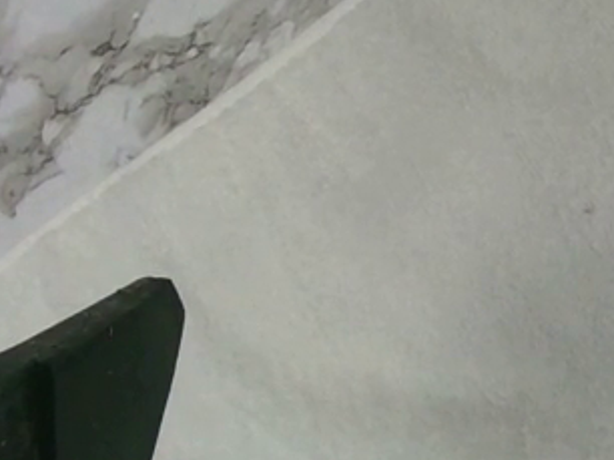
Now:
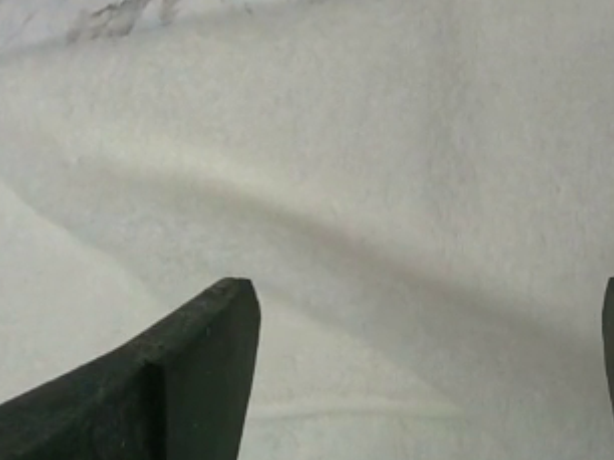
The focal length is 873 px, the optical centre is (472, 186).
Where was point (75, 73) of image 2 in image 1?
hidden
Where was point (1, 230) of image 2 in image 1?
out of view
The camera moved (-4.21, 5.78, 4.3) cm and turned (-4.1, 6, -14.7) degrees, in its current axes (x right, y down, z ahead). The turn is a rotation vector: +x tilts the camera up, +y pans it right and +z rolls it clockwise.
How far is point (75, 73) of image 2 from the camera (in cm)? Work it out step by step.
Same point in image 1: hidden, so can't triangulate
Depth by eye: about 31.2 cm
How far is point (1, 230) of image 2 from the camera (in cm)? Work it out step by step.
Same point in image 1: out of view, so can't triangulate
Depth by eye: about 33.1 cm
